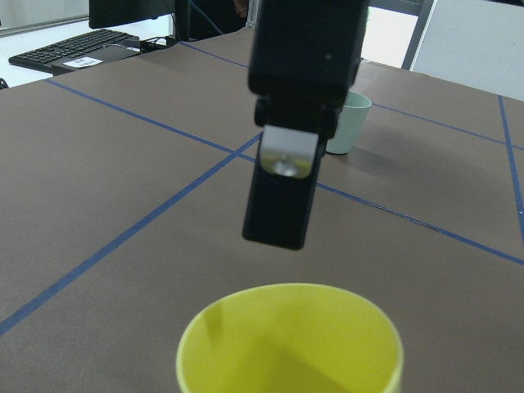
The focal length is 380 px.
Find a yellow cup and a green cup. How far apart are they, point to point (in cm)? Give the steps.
Yellow cup: pixel (279, 337), depth ≈ 16.3 cm
Green cup: pixel (357, 104), depth ≈ 60.7 cm
Difference across the image ≈ 25.5 cm
Depth difference = 60.7 − 16.3 = 44.4 cm
Total distance = √(difference across the image² + depth difference²) = √(25.5² + 44.4²) = 51.2 cm
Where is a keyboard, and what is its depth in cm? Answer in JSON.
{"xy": [38, 59], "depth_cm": 94.3}
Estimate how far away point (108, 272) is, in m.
0.344
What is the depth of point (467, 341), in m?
0.341
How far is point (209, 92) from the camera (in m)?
0.745
